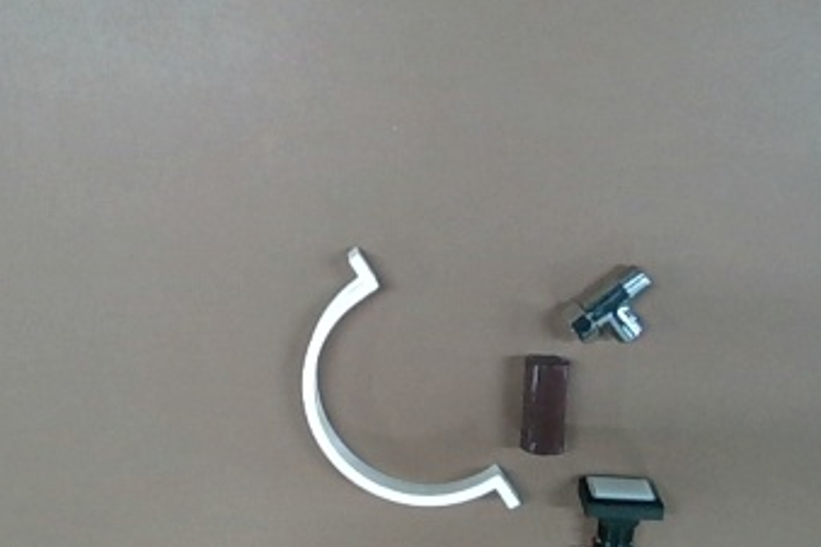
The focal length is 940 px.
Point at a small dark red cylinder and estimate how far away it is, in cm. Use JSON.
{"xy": [543, 429], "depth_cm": 60.7}
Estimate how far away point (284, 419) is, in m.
0.642
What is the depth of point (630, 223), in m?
0.611
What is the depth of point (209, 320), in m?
0.635
